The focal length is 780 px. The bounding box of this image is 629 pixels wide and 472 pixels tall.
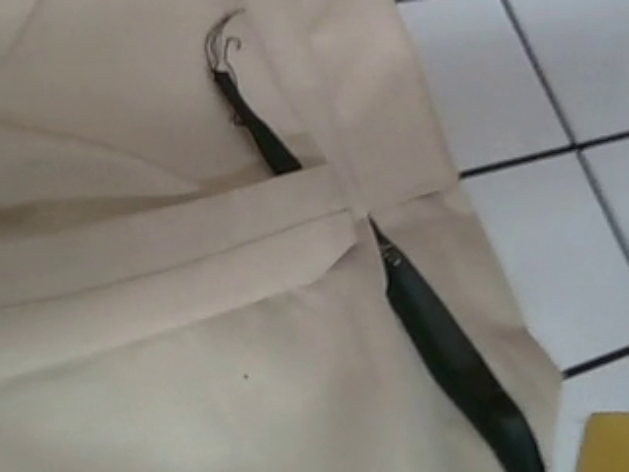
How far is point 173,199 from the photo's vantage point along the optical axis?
0.867 feet

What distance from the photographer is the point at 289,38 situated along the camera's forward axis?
1.054 ft

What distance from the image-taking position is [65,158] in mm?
251

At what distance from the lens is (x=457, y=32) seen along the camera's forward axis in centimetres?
40.5

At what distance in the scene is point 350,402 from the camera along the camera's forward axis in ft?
0.91

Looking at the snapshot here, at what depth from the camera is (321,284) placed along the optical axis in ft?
0.95

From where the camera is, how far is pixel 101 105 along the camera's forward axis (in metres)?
0.27

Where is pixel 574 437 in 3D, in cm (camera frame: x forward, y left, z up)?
(35.0, -11.2, -8.6)

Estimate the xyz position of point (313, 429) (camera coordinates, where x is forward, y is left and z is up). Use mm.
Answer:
(265, 1, -64)

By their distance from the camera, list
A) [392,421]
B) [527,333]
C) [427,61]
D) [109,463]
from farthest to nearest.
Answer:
[427,61] > [527,333] > [392,421] > [109,463]

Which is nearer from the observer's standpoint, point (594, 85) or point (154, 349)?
point (154, 349)

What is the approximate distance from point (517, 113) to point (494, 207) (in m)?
0.06

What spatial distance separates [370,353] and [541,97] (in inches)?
7.51

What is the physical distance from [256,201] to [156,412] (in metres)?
0.08

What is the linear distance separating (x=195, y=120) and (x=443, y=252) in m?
0.12

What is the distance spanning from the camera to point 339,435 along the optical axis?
0.873ft

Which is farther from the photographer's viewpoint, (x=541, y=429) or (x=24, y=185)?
(x=541, y=429)

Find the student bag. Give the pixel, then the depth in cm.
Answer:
[36, 81], 25.9 cm
